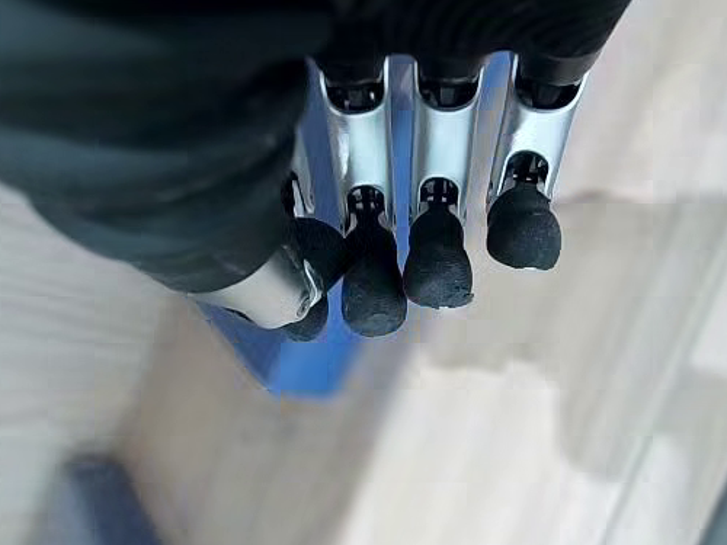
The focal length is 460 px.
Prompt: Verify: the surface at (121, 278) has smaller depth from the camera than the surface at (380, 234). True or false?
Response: False

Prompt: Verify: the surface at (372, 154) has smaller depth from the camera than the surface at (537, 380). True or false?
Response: True

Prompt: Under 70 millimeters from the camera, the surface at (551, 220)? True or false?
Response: False

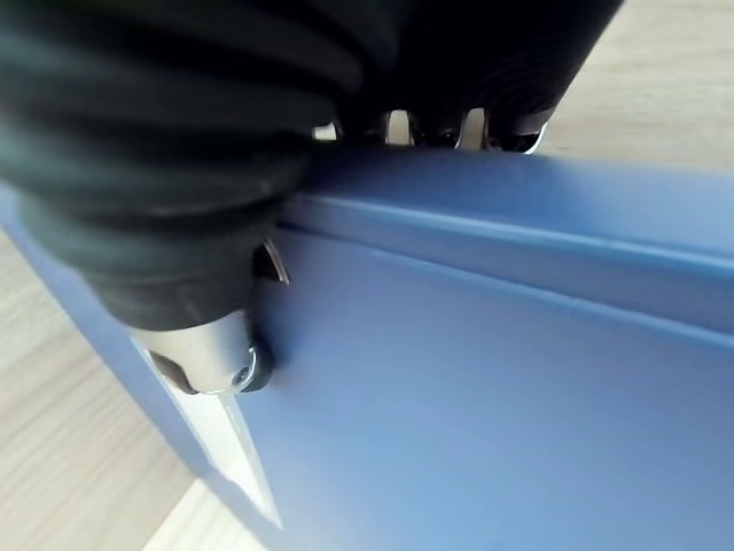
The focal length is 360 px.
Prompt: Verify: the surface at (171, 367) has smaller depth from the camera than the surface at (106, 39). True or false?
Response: False

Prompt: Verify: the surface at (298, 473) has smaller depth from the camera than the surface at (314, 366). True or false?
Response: False

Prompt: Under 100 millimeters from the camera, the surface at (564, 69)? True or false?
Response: True

